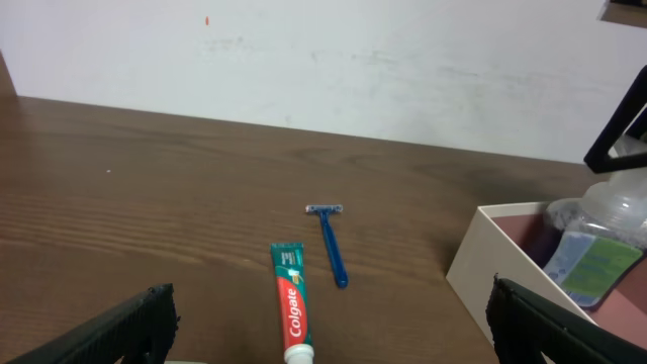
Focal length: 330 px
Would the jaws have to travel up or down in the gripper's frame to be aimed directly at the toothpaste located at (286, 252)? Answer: In the gripper's own frame, pointing straight at the toothpaste located at (286, 252) requires the gripper to move down.
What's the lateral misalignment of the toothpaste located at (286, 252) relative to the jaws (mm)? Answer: For the toothpaste located at (286, 252): 39 millimeters to the left.
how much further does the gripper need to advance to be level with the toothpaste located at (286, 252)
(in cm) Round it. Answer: 19 centimeters or so.
